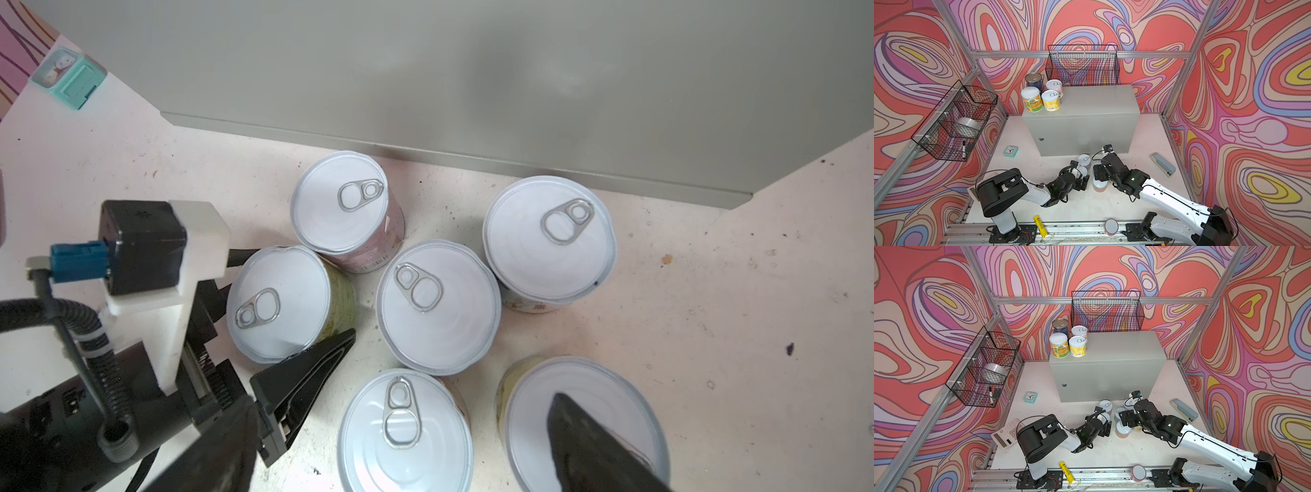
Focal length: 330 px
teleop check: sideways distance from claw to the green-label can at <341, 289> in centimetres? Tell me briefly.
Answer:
3.7 centimeters left, roughly.
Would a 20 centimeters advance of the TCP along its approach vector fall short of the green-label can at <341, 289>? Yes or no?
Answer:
No.
